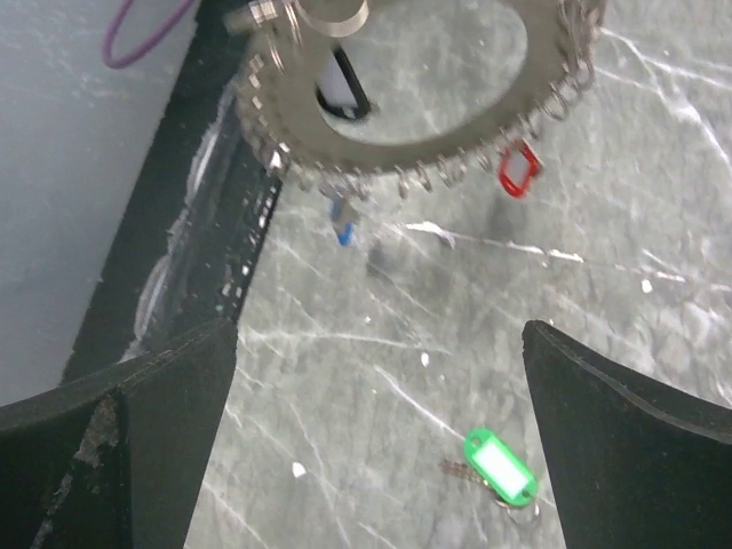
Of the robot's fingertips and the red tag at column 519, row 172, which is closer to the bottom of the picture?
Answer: the robot's fingertips
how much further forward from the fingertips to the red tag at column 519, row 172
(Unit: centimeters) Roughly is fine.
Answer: 19 centimeters
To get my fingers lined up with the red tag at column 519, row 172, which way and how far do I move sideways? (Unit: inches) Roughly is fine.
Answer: right: 4 inches
